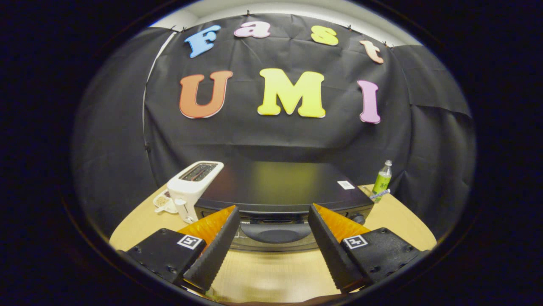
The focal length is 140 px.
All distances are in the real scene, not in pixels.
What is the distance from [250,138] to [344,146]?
470mm

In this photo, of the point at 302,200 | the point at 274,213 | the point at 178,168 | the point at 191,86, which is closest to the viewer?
the point at 274,213

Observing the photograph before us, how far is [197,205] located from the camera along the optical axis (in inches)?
7.07

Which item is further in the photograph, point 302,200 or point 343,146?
point 343,146

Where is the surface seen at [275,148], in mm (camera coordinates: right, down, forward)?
(0, -50, 643)

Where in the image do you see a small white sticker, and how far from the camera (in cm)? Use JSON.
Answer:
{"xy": [345, 185], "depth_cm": 26.4}

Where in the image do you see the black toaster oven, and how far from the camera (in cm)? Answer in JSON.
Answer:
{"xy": [282, 187], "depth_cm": 25.4}

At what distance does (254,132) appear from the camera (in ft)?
2.060

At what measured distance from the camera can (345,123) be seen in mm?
620

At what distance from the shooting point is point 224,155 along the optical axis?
63.8cm

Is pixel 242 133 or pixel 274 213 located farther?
pixel 242 133

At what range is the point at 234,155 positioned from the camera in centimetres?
64.1

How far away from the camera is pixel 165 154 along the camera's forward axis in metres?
0.599

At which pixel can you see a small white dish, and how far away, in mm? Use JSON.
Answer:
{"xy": [163, 202], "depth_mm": 355}

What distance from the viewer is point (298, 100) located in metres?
0.615

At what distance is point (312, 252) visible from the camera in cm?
25.1

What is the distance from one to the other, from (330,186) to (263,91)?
1.900 ft

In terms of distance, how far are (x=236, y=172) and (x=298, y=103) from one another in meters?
0.504

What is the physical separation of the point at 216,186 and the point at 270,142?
432mm

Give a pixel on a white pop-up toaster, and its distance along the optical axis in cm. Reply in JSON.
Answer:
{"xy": [193, 189], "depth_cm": 26.9}

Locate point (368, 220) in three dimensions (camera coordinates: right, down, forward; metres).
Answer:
(0.315, 0.242, 0.347)

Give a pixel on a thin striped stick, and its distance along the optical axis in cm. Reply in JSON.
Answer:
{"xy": [379, 194], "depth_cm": 31.9}
